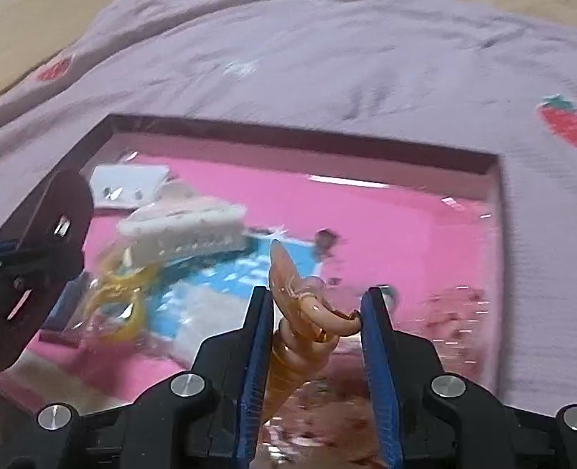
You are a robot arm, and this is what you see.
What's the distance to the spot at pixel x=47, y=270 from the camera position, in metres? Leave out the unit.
0.175
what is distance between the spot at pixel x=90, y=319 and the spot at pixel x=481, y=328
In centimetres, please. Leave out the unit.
20.6
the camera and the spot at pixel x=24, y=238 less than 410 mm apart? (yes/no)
yes
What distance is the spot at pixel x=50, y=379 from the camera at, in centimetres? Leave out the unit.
22.0
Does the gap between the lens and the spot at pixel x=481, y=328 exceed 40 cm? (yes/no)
no
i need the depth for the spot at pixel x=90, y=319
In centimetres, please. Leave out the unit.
23.4
